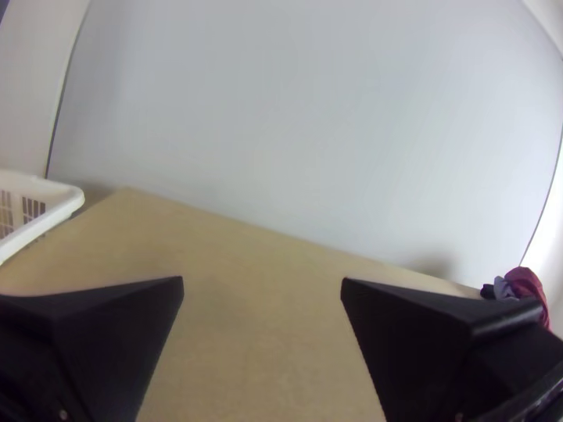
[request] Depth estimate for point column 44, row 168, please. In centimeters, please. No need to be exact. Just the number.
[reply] 60
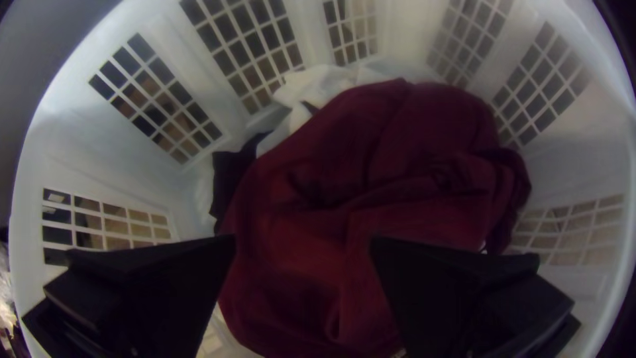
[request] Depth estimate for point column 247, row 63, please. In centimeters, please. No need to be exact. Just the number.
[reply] 25
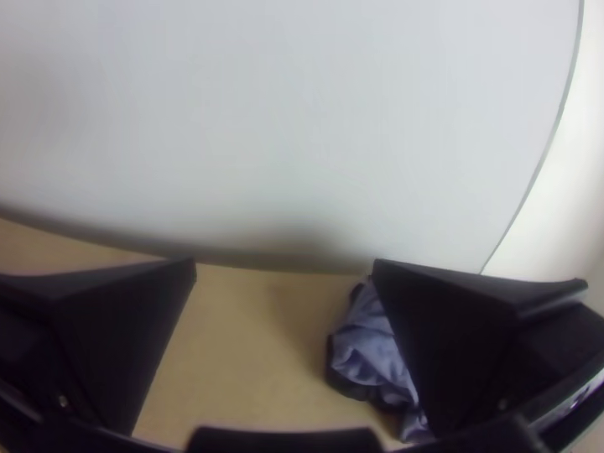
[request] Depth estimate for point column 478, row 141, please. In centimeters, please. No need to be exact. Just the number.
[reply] 49
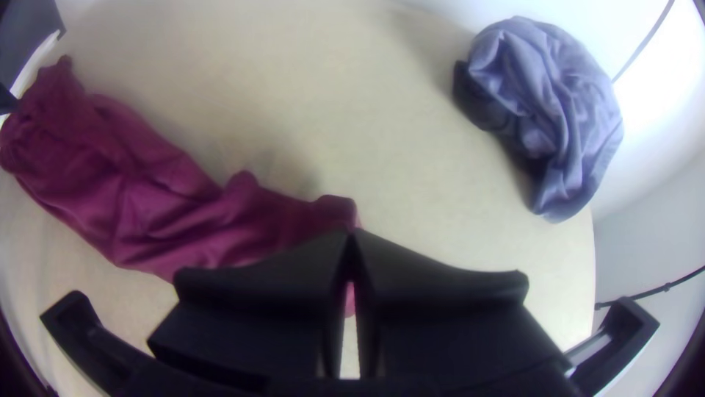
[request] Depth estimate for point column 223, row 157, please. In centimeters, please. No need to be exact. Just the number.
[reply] 18
